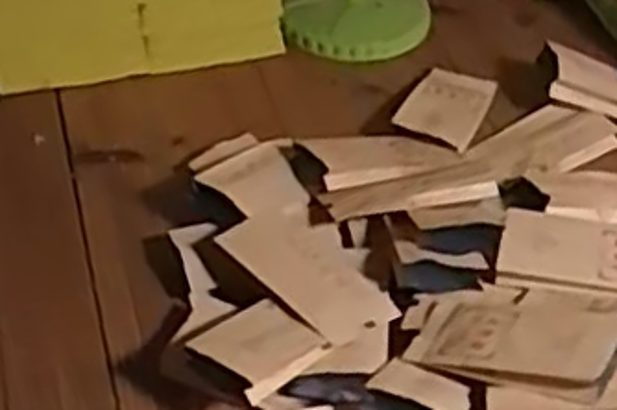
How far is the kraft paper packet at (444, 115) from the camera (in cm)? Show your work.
Edges: (409, 92), (483, 122)
Actual span ≈ 6.0 cm
Span in pixels = √((483 − 409)² + (122 − 92)²) = 80 px
Focal length ≈ 1110 px
Distance from the camera = focal length × actual span / span in pixels = 1110 × 6.0 / 80 = 83.2 cm
